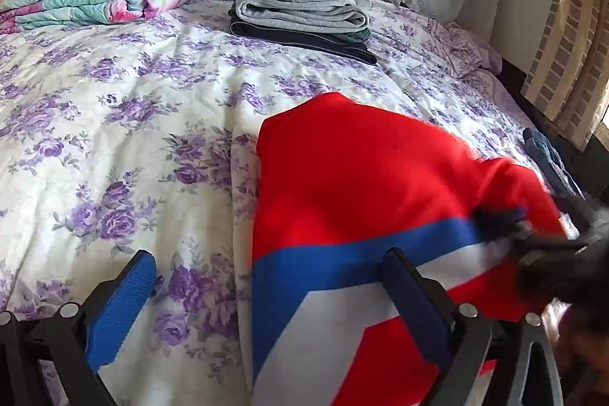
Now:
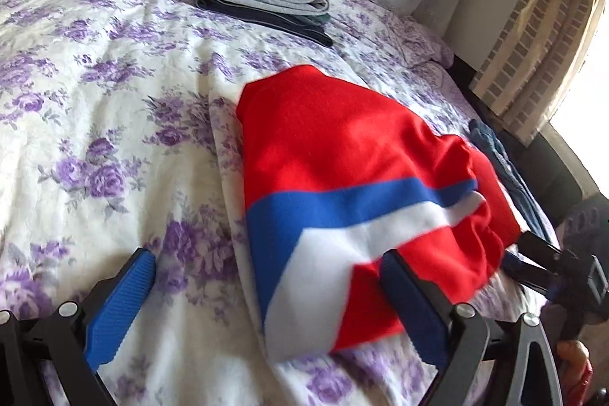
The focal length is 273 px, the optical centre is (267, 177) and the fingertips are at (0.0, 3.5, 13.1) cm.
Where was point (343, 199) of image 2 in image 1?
[364, 251]
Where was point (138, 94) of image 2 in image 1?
[159, 132]
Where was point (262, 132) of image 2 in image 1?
[278, 174]
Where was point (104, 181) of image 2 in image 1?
[116, 224]
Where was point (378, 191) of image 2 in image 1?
[409, 237]
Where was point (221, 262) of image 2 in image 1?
[228, 316]
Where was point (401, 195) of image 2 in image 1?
[435, 241]
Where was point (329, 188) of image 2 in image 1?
[349, 240]
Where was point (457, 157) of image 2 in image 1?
[501, 186]
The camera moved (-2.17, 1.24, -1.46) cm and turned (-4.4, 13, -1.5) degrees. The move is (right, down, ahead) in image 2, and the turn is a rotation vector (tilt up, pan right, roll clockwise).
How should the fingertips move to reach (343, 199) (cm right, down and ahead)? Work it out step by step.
In image 1: (364, 251)
Lens distortion: too large to triangulate
Depth by eye: about 12.9 cm
Right of the camera = (x - centre x) * depth / focal length = (343 - 267) * 12.9 / 273 = 3.6 cm
Down from the camera = (y - centre y) * depth / focal length = (199 - 177) * 12.9 / 273 = 1.0 cm
Offset = (right, down, depth) - fingertips = (3.6, 1.0, 12.9) - (0.0, 3.5, 13.1) = (3.6, -2.5, -0.2) cm
Between the fingers? no
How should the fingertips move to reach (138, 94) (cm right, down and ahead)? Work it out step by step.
In image 1: (159, 132)
Lens distortion: too large to triangulate
Depth by eye: about 17.1 cm
Right of the camera: about -9.1 cm
Down from the camera: about -5.9 cm
Offset = (right, down, depth) - fingertips = (-9.1, -5.9, 17.1) - (0.0, 3.5, 13.1) = (-9.1, -9.4, 4.0) cm
Between the fingers? no
